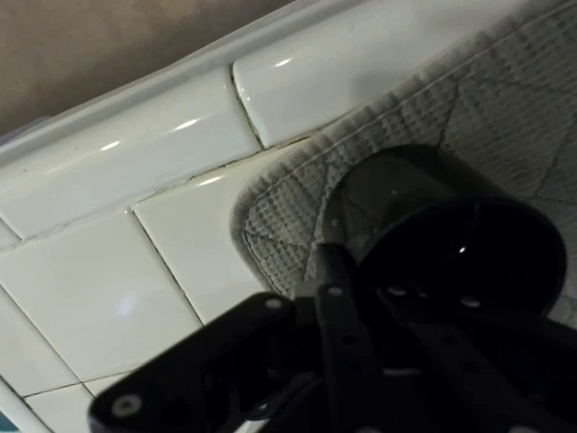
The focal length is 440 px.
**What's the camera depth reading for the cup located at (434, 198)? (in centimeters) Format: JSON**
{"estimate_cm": 14.7}

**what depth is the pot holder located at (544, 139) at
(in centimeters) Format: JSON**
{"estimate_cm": 19.6}

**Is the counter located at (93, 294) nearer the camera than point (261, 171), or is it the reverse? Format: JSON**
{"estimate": "point (261, 171)"}

